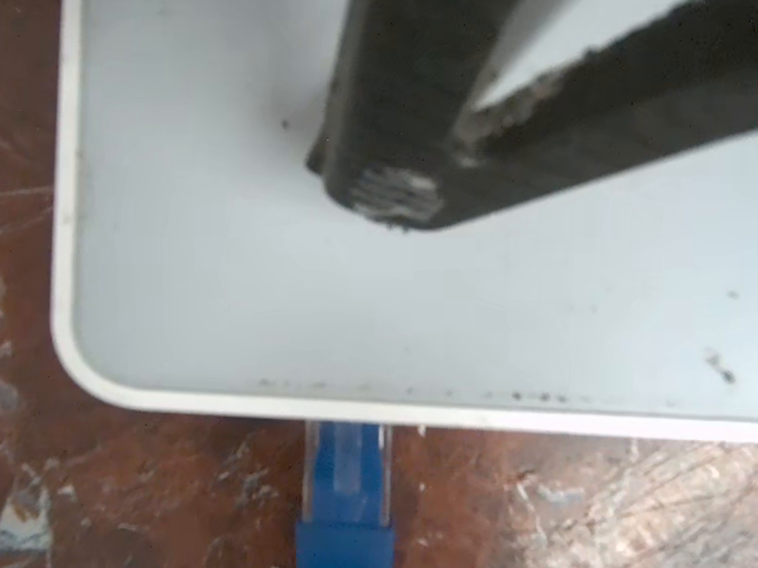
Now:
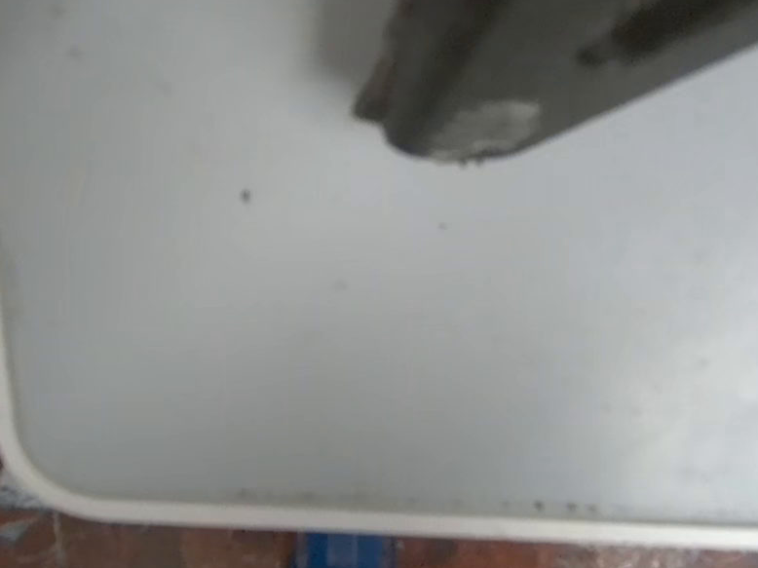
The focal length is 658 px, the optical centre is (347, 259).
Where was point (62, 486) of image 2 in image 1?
moved
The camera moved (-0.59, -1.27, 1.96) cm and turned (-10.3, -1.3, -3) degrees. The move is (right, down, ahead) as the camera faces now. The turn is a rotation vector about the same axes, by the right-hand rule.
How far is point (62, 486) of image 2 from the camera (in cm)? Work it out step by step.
In image 1: it moved, so can't triangulate
Depth ≈ 7.3 cm
